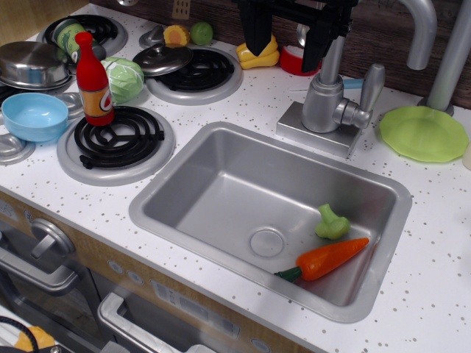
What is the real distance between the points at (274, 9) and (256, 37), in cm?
3.2
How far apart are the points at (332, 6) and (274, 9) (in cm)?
4.6
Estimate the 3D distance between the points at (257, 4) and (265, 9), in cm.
0.8
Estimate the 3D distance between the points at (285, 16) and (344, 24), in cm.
4.8
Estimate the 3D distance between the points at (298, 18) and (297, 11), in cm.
0.6
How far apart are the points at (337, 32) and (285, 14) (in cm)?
4.4
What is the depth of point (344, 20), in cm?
33.2
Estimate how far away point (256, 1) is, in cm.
35.4
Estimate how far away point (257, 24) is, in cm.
37.1
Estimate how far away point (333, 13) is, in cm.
33.1
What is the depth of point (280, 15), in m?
0.36
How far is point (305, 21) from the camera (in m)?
0.35
